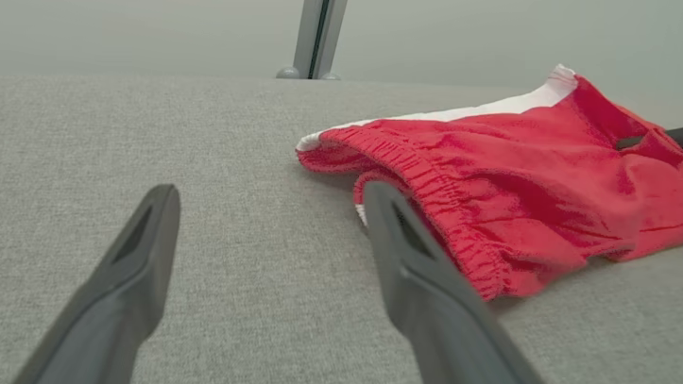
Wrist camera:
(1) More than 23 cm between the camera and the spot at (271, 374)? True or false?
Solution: false
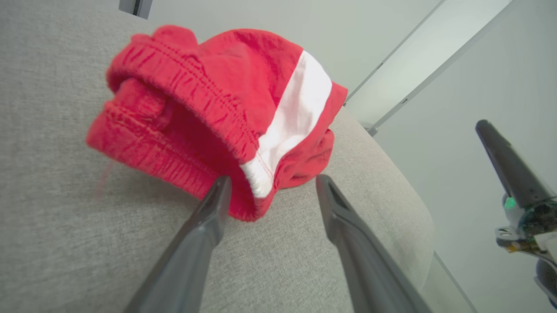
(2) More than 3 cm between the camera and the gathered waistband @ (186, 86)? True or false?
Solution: true
